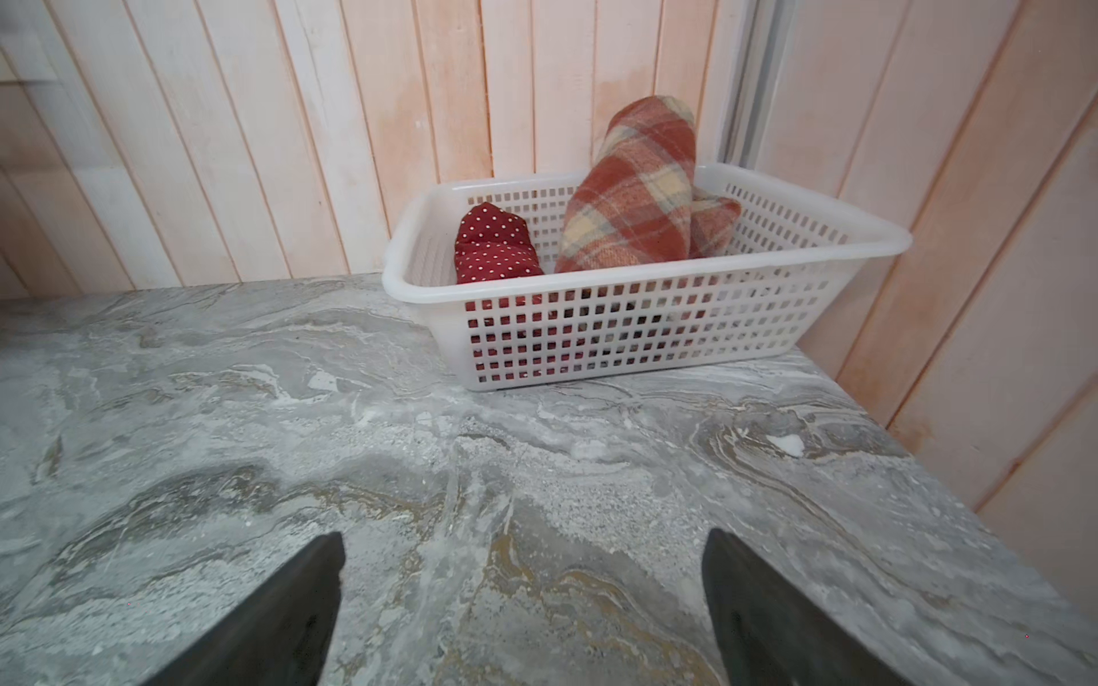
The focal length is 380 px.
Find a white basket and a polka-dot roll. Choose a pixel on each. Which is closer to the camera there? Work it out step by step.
White basket: pixel (647, 332), depth ≈ 28.2 cm
Polka-dot roll: pixel (492, 249), depth ≈ 39.9 cm
Compare the depths: 28.2 < 39.9
Answer: white basket
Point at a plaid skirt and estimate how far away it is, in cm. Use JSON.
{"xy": [637, 201], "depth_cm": 30.5}
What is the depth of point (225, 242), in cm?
50.1
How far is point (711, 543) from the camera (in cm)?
9.4
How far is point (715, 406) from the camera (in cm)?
29.2
